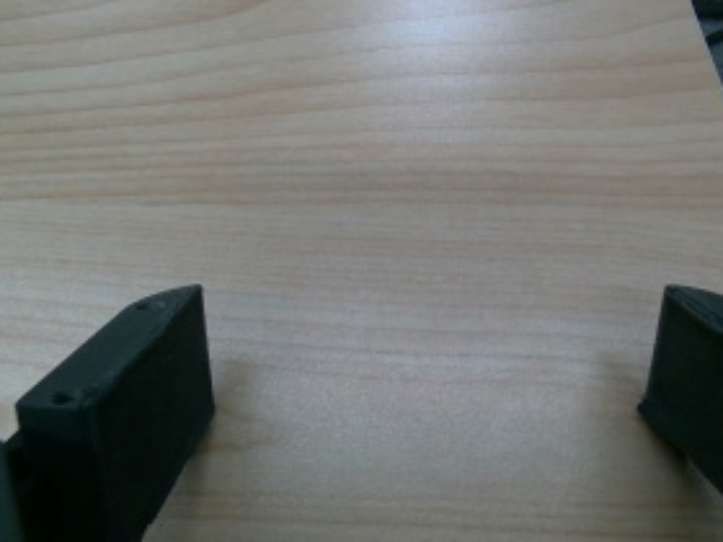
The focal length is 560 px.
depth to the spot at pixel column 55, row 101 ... 14.4 cm
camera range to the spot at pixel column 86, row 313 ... 11.4 cm
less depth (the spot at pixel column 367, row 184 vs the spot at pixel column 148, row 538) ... the spot at pixel column 148, row 538
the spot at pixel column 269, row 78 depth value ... 14.5 cm
